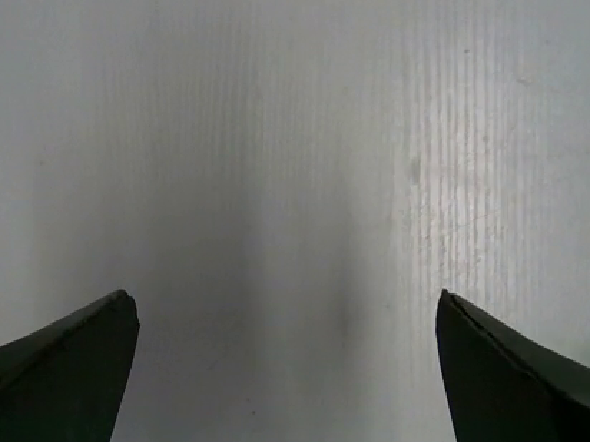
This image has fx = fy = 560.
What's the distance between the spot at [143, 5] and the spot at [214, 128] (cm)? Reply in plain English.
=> Around 6cm.
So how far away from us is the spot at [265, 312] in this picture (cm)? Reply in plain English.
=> Looks like 26cm.
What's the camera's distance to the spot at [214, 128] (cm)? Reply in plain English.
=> 26cm, roughly.
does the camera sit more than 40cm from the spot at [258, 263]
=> no
